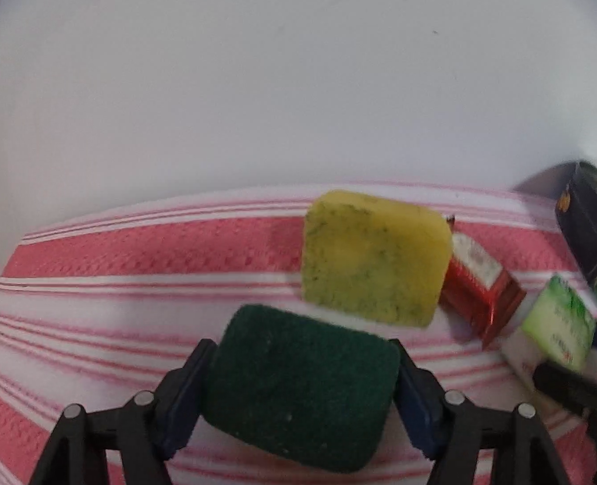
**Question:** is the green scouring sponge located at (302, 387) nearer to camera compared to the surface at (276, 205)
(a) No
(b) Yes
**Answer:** b

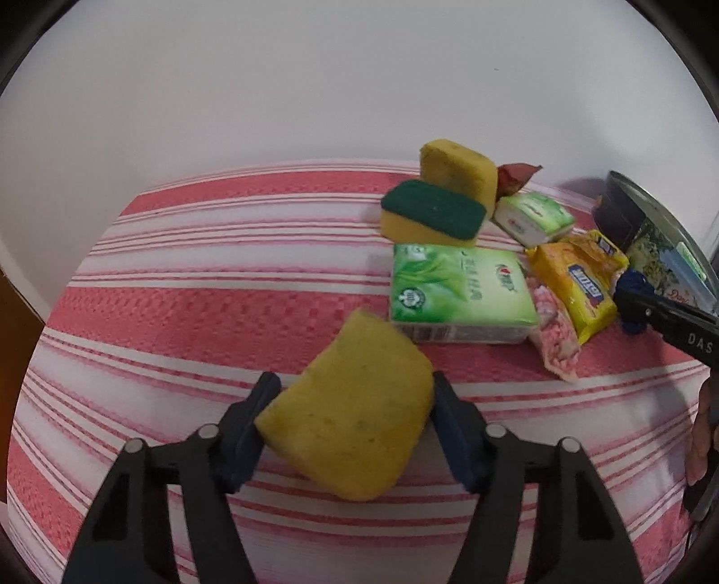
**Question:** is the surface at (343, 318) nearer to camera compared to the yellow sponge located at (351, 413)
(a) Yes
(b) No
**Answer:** b

